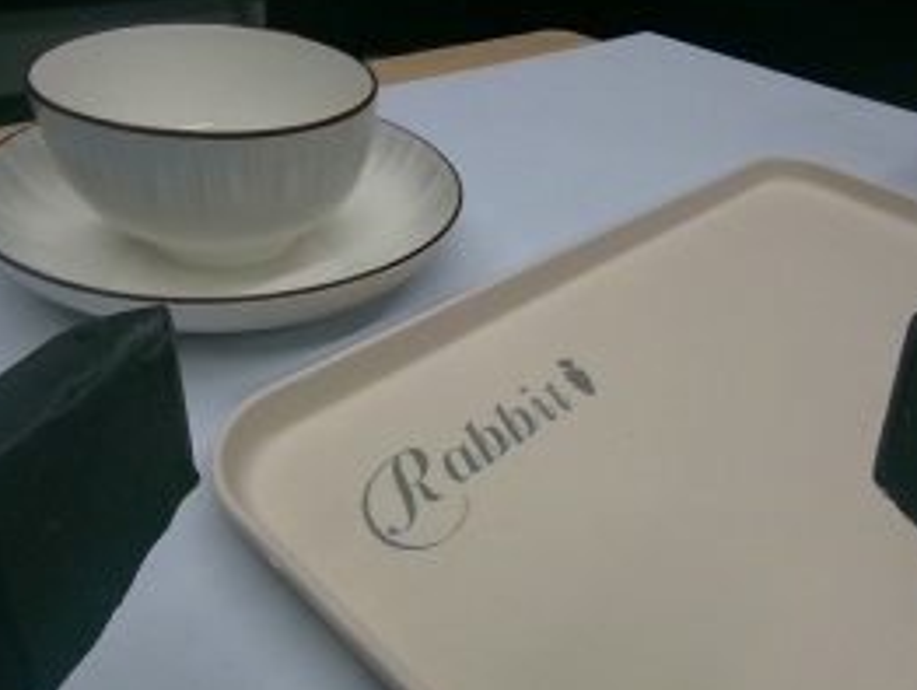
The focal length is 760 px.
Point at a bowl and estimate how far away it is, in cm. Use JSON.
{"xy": [218, 82], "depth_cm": 30.7}
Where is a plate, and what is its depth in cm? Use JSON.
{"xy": [85, 264], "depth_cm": 27.4}
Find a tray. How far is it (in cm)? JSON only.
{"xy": [554, 492], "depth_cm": 21.3}
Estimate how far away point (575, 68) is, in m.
0.57
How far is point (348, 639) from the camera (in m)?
0.16
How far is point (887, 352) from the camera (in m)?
0.29
